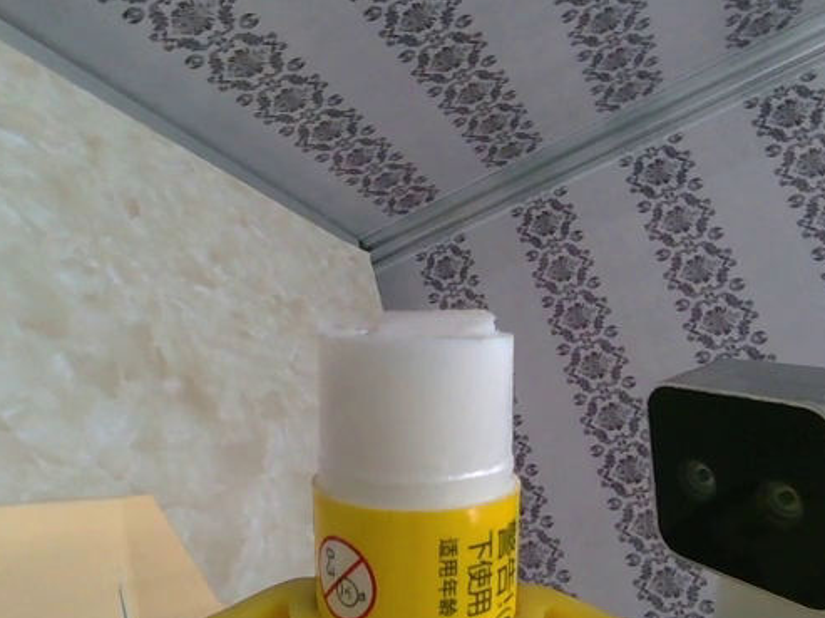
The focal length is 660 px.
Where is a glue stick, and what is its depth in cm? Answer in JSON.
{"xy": [415, 484], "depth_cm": 7.0}
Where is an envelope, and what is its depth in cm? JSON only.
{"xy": [25, 597], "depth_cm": 30.0}
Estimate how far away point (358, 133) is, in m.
0.65
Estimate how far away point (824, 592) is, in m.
0.12
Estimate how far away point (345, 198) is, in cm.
75.4
